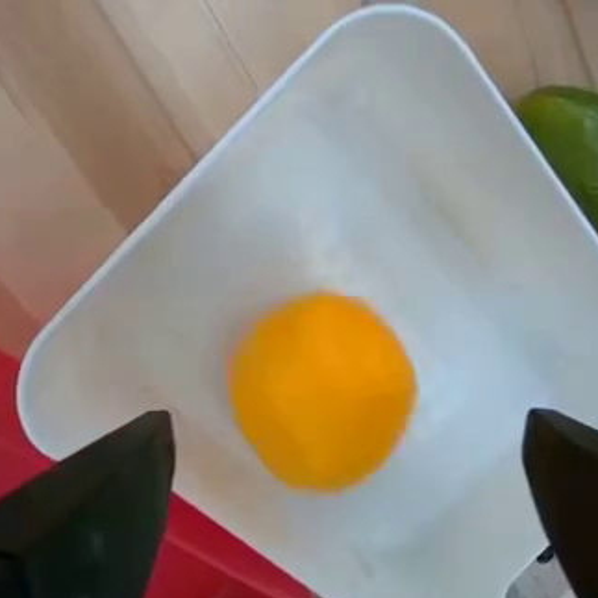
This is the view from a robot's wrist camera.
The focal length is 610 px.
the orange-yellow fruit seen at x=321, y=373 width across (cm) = 6.7
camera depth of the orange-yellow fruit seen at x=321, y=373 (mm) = 204
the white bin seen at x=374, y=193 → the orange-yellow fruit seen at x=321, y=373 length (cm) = 7.2
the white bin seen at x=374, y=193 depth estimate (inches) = 8.9
